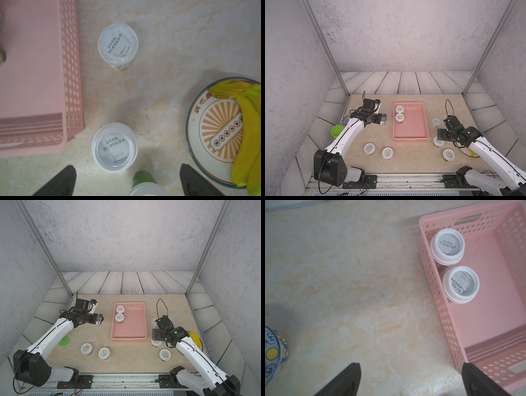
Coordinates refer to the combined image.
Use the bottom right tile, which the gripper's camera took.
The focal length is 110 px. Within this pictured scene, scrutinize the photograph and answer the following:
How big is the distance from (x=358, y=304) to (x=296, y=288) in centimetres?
14.9

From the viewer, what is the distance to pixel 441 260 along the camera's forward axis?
0.708 feet

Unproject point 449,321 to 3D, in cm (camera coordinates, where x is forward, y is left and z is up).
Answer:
(19.9, -10.6, -4.2)

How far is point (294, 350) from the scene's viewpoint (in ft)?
0.855

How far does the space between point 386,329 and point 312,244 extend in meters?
0.276

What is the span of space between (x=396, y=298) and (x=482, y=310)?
22.0cm

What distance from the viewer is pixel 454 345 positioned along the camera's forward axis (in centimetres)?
21.2

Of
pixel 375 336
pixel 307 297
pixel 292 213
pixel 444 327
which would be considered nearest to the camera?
pixel 444 327

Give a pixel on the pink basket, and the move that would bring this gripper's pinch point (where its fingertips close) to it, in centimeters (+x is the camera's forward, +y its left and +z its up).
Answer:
[498, 309], offset (16.3, -25.8, 2.9)

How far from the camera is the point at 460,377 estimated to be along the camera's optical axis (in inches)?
9.10

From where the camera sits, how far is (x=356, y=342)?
0.258 m

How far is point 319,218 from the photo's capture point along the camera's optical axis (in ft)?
1.074

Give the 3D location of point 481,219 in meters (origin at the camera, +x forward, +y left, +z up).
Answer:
(0.254, -0.211, 0.179)

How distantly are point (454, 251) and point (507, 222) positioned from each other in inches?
7.30

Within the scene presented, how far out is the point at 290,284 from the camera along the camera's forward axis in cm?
29.2

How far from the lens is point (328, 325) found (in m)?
0.269

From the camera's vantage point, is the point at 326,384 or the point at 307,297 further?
the point at 307,297
